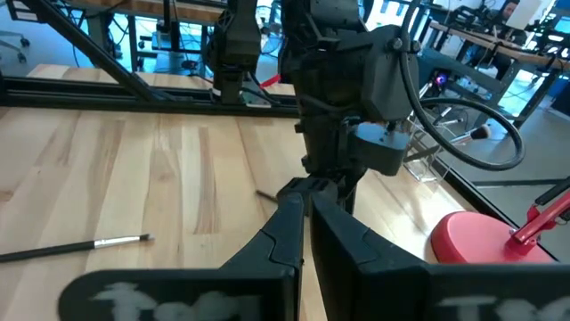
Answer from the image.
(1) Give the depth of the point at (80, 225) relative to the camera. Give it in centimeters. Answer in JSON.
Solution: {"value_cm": 30.2}
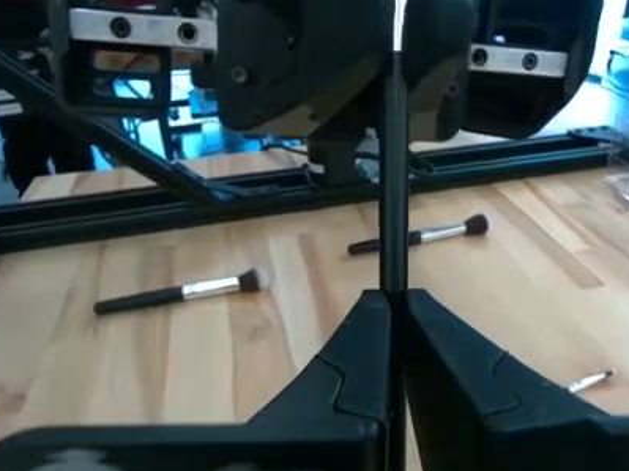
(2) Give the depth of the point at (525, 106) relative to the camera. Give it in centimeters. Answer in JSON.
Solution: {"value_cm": 19.3}
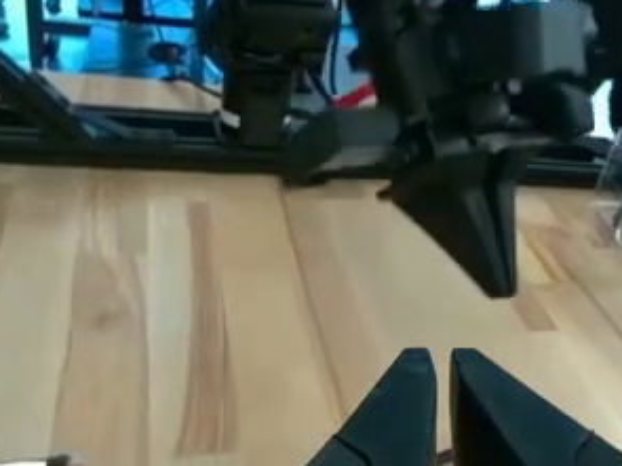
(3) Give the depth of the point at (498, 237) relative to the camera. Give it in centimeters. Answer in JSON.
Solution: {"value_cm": 33.5}
